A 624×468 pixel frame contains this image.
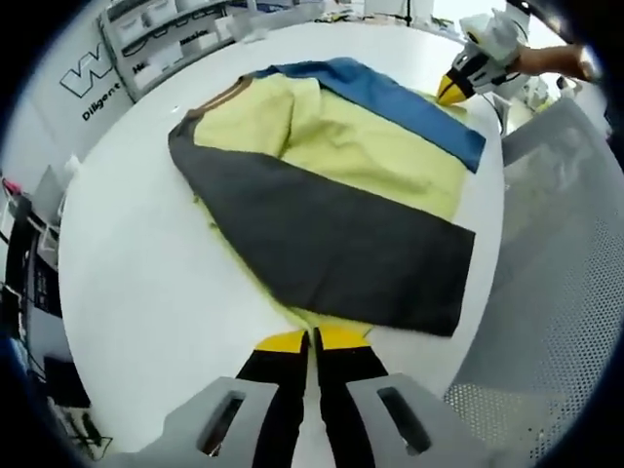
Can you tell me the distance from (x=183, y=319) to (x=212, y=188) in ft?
0.366

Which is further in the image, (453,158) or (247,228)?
(453,158)

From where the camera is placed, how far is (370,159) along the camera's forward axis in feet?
0.581

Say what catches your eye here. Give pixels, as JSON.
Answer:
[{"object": "white table", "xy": [136, 283]}]

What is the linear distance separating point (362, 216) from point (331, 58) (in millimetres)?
430

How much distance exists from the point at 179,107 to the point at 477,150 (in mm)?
536

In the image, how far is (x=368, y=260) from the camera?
0.138 m

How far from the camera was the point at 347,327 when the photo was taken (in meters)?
0.123

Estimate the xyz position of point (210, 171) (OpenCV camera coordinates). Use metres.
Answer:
(-0.099, -0.058, 0.170)

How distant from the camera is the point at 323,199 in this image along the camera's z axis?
0.530 feet

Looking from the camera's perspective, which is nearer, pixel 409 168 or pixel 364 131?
pixel 409 168

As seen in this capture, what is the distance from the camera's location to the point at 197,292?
13.8cm

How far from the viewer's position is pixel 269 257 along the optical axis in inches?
5.58

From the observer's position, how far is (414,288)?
128mm

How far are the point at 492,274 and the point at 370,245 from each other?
116 mm

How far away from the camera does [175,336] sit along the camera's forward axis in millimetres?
122

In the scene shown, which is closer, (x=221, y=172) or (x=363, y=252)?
(x=363, y=252)

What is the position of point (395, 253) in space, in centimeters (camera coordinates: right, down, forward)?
(5.6, 1.4, 13.9)
